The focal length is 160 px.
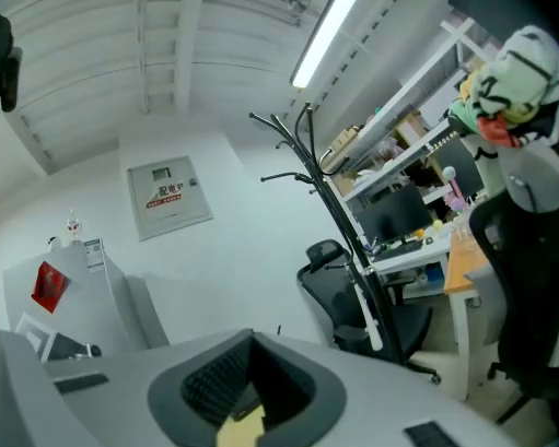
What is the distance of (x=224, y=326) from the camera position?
0.784m

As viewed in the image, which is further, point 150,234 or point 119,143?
point 119,143

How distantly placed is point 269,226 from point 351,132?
4.301 ft

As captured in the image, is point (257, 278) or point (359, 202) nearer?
point (257, 278)

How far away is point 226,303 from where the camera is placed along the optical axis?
847 millimetres

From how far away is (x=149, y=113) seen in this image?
1.178 meters

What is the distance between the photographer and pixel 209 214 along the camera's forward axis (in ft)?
3.364

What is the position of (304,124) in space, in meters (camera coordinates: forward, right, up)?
(2.651, 0.461, 1.689)

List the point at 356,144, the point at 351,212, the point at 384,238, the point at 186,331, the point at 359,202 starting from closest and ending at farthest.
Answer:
1. the point at 186,331
2. the point at 384,238
3. the point at 356,144
4. the point at 351,212
5. the point at 359,202

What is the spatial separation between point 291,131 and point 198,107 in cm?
141.1

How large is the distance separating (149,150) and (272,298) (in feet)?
4.796

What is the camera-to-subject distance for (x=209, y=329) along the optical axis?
2.427ft

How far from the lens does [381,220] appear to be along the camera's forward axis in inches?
55.95

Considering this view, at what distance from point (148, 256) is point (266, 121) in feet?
3.030

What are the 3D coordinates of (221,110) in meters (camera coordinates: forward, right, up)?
(1.730, -0.646, 1.379)

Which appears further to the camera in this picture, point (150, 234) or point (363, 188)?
point (363, 188)

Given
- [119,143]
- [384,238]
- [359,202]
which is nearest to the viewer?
[119,143]

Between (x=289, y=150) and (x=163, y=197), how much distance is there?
169.6cm

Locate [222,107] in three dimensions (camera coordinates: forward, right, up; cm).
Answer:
(169.6, -62.2, 139.9)

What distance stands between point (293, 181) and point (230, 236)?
1095mm

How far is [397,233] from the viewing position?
1.330 m

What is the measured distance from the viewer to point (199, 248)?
90.3 cm

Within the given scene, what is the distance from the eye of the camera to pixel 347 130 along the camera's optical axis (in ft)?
5.286
